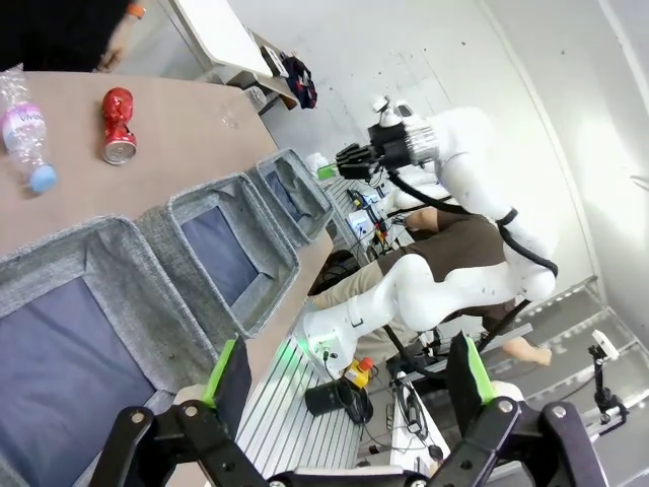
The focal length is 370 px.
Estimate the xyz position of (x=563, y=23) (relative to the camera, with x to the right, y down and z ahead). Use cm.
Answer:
(183.5, -175.4, 205.7)

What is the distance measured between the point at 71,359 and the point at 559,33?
339.1 cm

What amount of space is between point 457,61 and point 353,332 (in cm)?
317.5

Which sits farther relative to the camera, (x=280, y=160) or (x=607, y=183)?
(x=607, y=183)

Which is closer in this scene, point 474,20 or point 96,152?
point 96,152

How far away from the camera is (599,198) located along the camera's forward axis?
2.692m

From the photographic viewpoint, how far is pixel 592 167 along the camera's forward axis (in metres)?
2.641

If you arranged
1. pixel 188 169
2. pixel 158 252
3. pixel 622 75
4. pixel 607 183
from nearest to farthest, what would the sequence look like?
pixel 158 252
pixel 188 169
pixel 622 75
pixel 607 183

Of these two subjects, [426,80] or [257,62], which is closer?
[257,62]

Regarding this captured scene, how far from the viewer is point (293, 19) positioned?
318.5 cm

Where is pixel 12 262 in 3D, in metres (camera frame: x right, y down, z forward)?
(-0.256, 0.011, 0.220)

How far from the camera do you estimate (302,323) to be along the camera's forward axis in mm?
1063

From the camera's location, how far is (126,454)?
76mm

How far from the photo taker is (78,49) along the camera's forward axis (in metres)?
0.524

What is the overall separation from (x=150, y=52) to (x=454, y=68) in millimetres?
2853

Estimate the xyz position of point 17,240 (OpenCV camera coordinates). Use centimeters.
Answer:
(-33.1, -0.8, 29.3)

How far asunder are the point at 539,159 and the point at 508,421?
3.887 meters

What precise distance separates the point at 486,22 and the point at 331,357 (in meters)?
3.548

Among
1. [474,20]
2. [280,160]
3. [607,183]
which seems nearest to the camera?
[280,160]

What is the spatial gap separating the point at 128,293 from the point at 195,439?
14.26 inches

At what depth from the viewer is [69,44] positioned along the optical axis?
49.6 cm

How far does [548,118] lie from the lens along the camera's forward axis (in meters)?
3.067

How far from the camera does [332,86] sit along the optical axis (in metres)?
3.371
